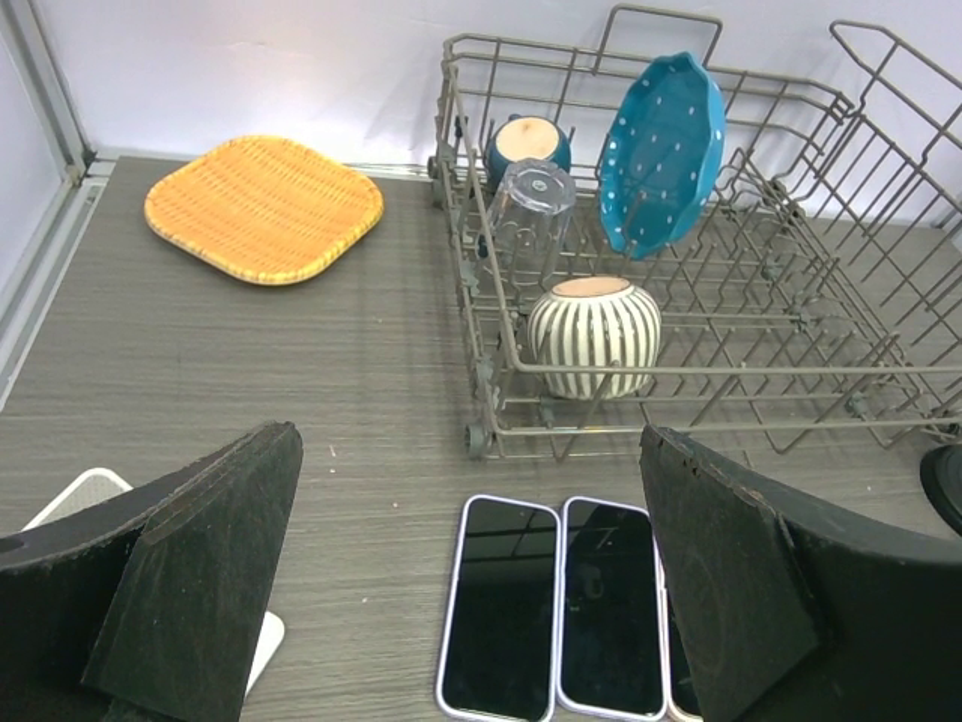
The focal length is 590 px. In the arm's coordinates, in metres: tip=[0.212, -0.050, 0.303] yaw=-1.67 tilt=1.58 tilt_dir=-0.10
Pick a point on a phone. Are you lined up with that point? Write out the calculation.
Phone: at (499, 653)
Spot straight below the gripper: (393, 686)
Error right in the picture ≈ 0.065 m
Error up in the picture ≈ 0.020 m
Picture right, in the arm's axes = (cos(yaw), sin(yaw)) = (cos(-1.67), sin(-1.67)) = (-0.099, -0.995)
Picture up, in the arm's axes = (-sin(yaw), cos(yaw)) = (0.995, -0.099)
Move = error right × picture right + error up × picture up = 0.065 × (-0.099, -0.995) + 0.020 × (0.995, -0.099) = (0.013, -0.067) m
Target = tip + move = (0.212, -0.050) + (0.013, -0.067) = (0.225, -0.117) m
Distance to move = √(0.013² + (-0.067)²) = 0.068 m
Lined up (within 0.02 m)? 0.068 ≥ 0.02, so no
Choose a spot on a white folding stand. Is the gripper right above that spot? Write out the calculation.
White folding stand: at (98, 485)
Spot straight below the gripper: (393, 686)
Error right in the picture ≈ -0.162 m
Error up in the picture ≈ 0.063 m
Picture right, in the arm's axes = (cos(yaw), sin(yaw)) = (cos(-1.67), sin(-1.67)) = (-0.099, -0.995)
Picture up, in the arm's axes = (-sin(yaw), cos(yaw)) = (0.995, -0.099)
Move = error right × picture right + error up × picture up = -0.162 × (-0.099, -0.995) + 0.063 × (0.995, -0.099) = (0.079, 0.155) m
Target = tip + move = (0.212, -0.050) + (0.079, 0.155) = (0.291, 0.105) m
Distance to move = √(0.079² + 0.155²) = 0.174 m
Lined up (within 0.02 m)? 0.174 ≥ 0.02, so no
